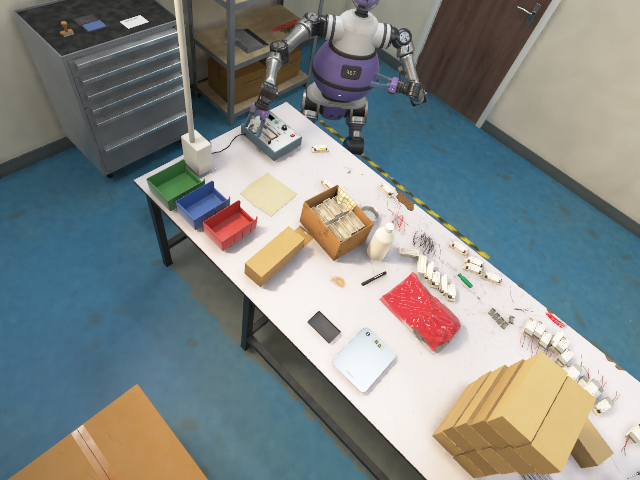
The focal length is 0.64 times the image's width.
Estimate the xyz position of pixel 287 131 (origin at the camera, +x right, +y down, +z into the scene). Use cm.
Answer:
(-17.1, -57.0, 219.4)

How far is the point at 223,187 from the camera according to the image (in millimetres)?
2004

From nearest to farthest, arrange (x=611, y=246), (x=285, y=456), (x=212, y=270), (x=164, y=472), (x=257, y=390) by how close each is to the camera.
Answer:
(x=164, y=472) → (x=285, y=456) → (x=257, y=390) → (x=212, y=270) → (x=611, y=246)

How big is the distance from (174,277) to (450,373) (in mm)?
1666

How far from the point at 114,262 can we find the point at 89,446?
135.1 cm

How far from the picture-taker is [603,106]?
3106mm

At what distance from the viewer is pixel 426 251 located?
200.5 centimetres

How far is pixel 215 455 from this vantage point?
2.045 m

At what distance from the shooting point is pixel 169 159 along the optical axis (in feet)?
9.914

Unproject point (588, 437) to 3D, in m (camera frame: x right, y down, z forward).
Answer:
(0.993, 0.730, 1.545)

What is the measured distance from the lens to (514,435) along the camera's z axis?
3.851ft

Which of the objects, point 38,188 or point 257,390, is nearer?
point 257,390

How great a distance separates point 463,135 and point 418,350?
8.670ft

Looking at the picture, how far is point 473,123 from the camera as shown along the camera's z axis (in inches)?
153.48

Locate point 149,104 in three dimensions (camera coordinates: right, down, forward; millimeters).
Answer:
(-1033, -821, 2530)

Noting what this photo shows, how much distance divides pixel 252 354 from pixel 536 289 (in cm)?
202.6

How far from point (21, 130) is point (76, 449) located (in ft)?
6.969

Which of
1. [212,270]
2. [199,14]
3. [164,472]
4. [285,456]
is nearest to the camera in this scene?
[164,472]

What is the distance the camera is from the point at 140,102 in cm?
251.0

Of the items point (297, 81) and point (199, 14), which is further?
point (297, 81)

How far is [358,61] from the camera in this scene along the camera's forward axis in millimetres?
2375

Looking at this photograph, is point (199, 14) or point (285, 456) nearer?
point (285, 456)

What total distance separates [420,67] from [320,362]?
3.298m
